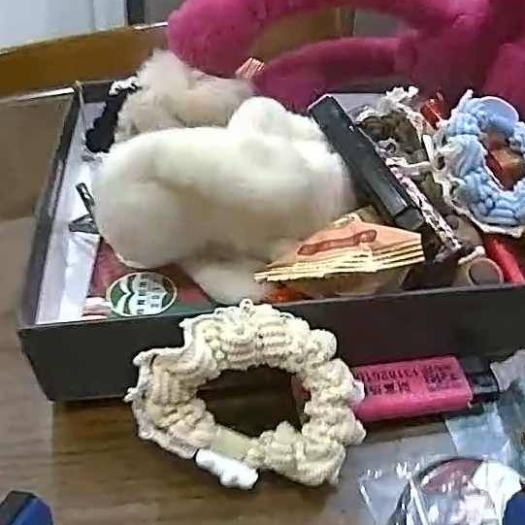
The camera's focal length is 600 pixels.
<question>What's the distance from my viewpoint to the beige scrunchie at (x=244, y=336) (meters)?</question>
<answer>0.179 m</answer>
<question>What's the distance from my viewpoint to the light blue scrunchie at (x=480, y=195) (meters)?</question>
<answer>0.228 m</answer>
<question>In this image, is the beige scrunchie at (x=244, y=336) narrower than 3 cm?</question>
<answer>nope</answer>
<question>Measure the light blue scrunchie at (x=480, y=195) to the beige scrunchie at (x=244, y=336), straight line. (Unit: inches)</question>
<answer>4.6 in</answer>
